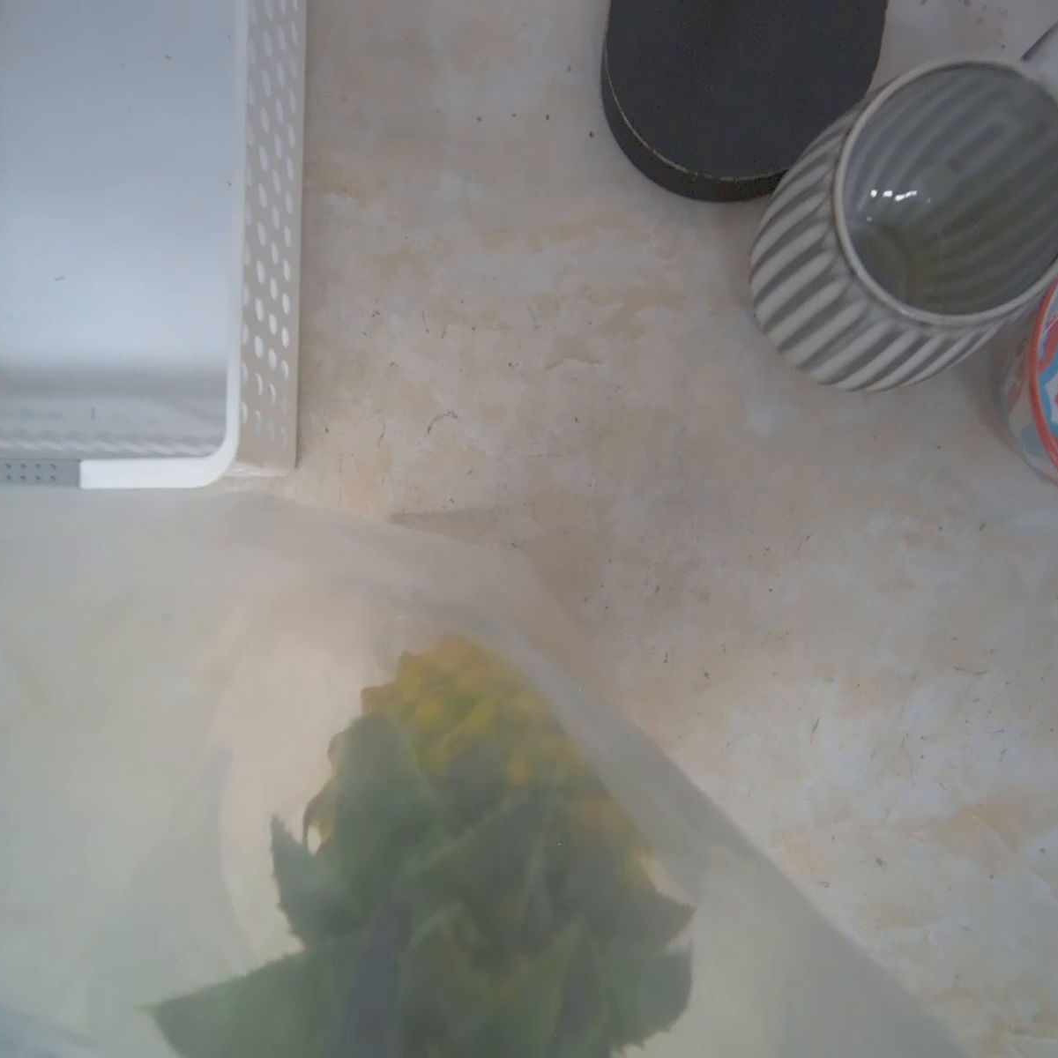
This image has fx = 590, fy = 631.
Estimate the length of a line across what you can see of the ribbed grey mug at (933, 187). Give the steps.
True size ~ 8.5 cm
Edge pixels: (864, 101), (1029, 308)
Size in pixels = sqrt((1029 - 864)**2 + (308 - 101)**2) = 265 px
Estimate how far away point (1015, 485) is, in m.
0.266
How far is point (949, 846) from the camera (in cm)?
27.3
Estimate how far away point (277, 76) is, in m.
0.250
